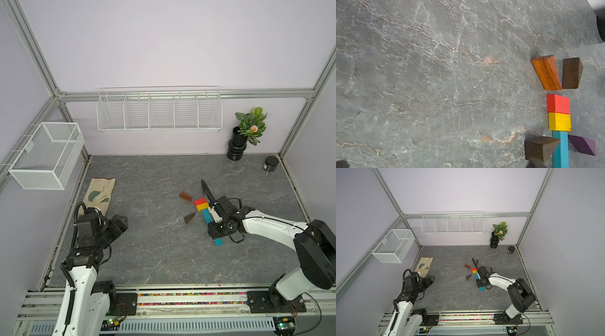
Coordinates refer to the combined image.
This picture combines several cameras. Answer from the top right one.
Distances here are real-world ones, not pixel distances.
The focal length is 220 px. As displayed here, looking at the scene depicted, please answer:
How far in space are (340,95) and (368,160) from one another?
0.199ft

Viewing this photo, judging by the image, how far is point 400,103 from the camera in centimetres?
22.1

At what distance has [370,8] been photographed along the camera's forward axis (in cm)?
19.7

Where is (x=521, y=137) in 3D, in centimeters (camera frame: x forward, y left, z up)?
(37.8, -7.5, -7.5)

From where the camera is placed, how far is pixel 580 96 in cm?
55.8

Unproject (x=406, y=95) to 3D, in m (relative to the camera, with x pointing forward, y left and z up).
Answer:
(0.227, 0.068, -0.010)

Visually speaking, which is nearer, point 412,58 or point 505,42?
point 412,58

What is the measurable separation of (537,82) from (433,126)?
240 millimetres

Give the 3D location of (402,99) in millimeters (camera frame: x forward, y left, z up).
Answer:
(223, 71, -14)

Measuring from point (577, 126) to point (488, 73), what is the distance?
30.6 centimetres

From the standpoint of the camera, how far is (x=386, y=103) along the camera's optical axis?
210 mm

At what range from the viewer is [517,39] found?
38.5cm

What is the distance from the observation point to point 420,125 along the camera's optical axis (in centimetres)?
23.9

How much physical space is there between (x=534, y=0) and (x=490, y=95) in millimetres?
226

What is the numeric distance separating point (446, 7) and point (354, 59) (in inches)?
5.25

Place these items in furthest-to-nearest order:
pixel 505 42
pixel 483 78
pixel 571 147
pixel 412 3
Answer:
pixel 571 147 > pixel 505 42 > pixel 483 78 > pixel 412 3

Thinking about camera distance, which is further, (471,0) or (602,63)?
(602,63)

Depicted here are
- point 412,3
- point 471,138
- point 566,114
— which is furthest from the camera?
point 566,114

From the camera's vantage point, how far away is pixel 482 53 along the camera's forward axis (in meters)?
0.318

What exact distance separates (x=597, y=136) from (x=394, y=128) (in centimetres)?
55.0

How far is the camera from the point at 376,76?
0.665ft

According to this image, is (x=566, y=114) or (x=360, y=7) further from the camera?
(x=566, y=114)

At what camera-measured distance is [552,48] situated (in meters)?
0.478
